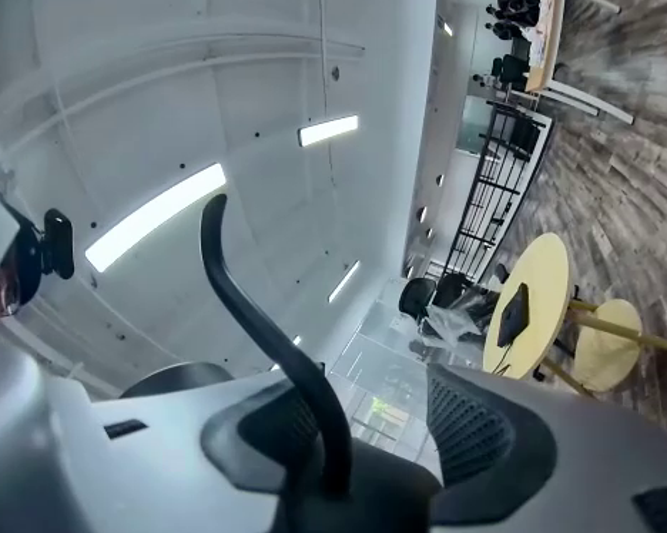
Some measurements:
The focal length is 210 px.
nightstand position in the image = Nightstand not visible
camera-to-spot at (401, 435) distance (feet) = 13
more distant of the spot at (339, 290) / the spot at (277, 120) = spot at (339, 290)
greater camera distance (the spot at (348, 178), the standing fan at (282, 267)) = No standing fan in view
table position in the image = (539, 295)
